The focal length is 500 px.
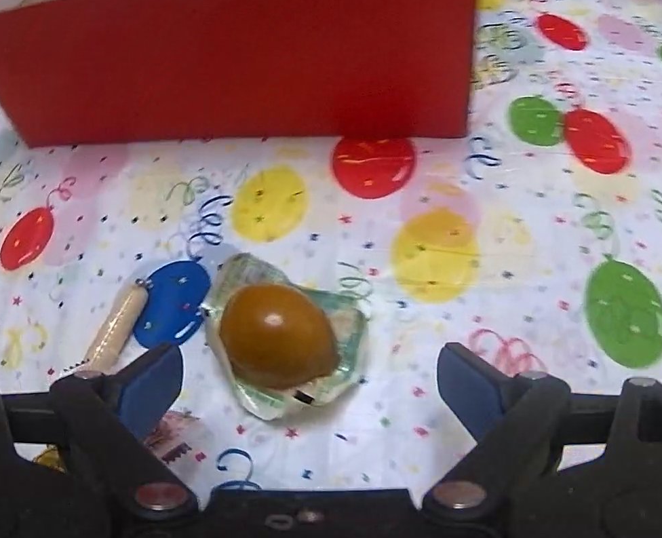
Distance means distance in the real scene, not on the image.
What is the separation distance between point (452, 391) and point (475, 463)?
58 mm

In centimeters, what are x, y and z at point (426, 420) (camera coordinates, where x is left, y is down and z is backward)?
(-3.6, 5.7, -18.1)

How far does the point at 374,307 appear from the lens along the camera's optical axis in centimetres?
20.8

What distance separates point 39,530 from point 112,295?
7.54 inches

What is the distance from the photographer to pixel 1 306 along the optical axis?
22.4 cm

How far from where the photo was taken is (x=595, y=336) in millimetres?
190

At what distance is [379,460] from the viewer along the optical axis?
0.574ft

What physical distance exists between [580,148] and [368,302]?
14.6 cm

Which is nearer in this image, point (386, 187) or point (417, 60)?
point (417, 60)

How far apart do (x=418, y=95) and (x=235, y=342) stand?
5.65 inches

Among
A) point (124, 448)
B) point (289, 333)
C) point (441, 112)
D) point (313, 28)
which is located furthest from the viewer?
point (441, 112)

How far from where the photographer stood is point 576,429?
0.085 meters

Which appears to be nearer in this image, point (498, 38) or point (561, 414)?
point (561, 414)

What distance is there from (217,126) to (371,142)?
0.083 metres

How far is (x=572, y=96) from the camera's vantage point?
266 millimetres

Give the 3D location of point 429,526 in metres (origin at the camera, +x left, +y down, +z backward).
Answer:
(-0.012, 0.031, -0.054)

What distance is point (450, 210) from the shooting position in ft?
0.755

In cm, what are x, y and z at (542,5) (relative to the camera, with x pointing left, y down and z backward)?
(-16.4, -19.8, -32.3)

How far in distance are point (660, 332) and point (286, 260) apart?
0.171 meters

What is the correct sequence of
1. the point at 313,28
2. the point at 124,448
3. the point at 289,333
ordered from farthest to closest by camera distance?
the point at 313,28 → the point at 289,333 → the point at 124,448

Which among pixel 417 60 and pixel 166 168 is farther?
pixel 166 168

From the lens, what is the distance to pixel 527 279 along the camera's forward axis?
20.8 cm

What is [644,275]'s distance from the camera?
0.660 feet
